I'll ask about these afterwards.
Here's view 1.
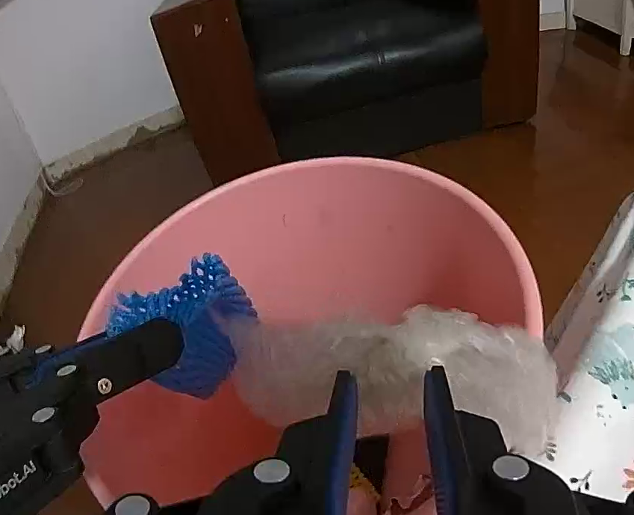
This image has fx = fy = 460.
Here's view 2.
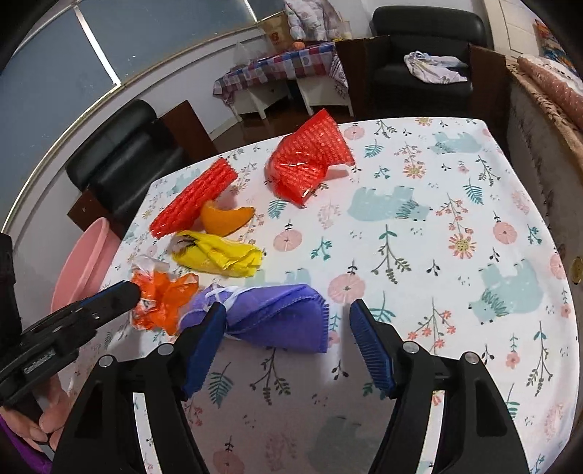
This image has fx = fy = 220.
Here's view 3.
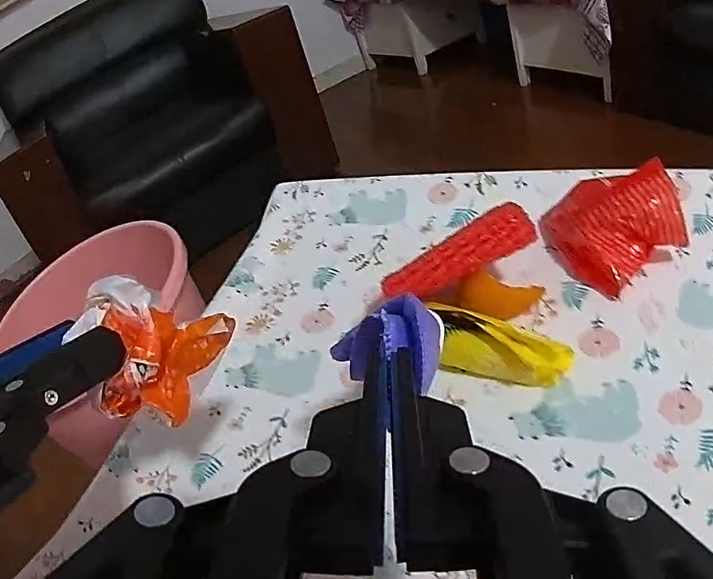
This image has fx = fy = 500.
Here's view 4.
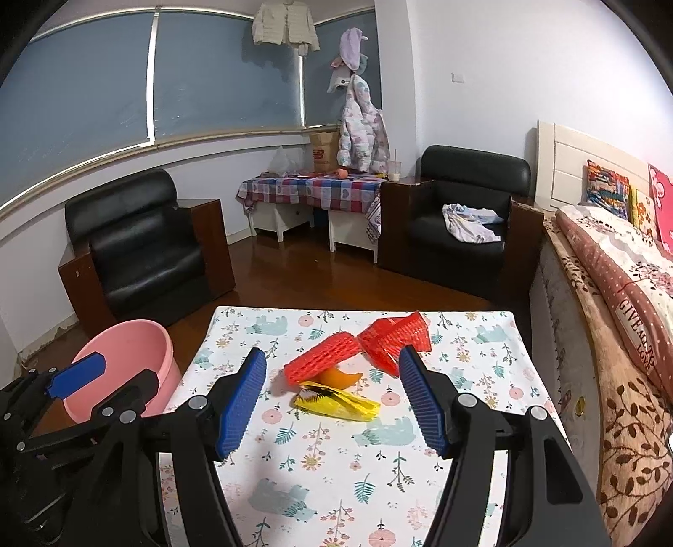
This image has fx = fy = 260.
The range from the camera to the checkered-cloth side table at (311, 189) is 165.4 centimetres.
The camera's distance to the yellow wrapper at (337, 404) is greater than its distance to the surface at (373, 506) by 8.9 centimetres.
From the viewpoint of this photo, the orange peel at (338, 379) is 28.5 centimetres away.
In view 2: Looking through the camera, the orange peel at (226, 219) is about 18.6 centimetres away.
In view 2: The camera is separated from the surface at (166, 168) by 101.7 centimetres.
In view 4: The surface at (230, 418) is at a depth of 7.2 centimetres.
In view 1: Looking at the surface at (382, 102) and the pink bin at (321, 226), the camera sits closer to the pink bin at (321, 226).
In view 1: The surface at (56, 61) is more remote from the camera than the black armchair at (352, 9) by 25.7 centimetres.
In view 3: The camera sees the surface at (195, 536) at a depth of 7.2 centimetres.
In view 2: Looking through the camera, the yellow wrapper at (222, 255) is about 15.2 centimetres away.
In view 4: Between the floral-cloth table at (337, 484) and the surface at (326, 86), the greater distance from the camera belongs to the surface at (326, 86).
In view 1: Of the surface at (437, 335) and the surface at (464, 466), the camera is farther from the surface at (437, 335).
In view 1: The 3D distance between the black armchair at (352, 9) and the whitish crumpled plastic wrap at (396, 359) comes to 124.8 centimetres.
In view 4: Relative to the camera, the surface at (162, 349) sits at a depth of 34.0 centimetres.
